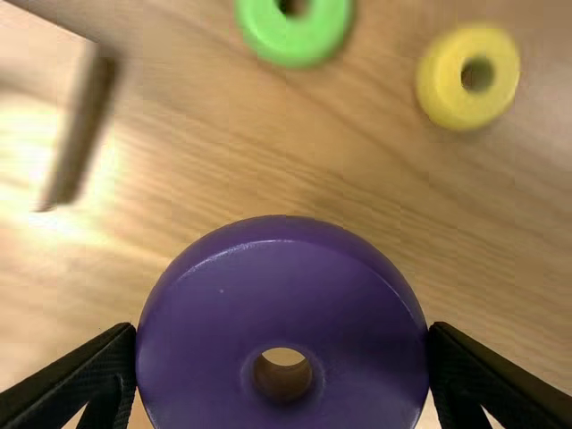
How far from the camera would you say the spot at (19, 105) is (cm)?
15.2 centimeters

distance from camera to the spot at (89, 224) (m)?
0.186 meters

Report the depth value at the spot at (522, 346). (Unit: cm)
22.4 centimeters

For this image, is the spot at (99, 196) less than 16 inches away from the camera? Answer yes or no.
Yes

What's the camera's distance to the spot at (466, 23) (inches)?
7.0 inches

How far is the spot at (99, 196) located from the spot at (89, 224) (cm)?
1.7 centimeters

